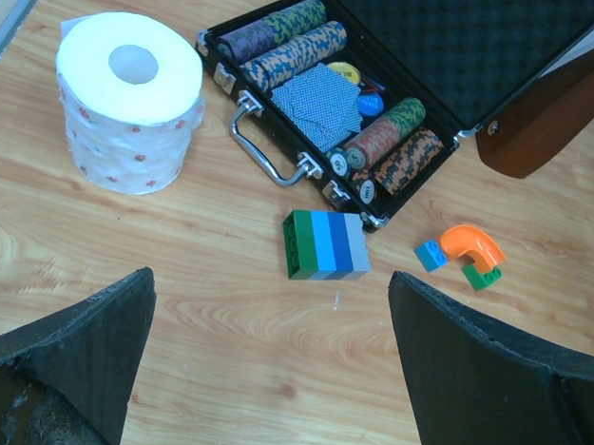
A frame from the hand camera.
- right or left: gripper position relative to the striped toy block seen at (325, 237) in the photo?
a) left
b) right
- a
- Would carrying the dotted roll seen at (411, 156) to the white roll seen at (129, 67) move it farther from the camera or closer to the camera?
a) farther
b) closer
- b
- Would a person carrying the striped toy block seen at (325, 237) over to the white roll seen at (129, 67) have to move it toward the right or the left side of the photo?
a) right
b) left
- b
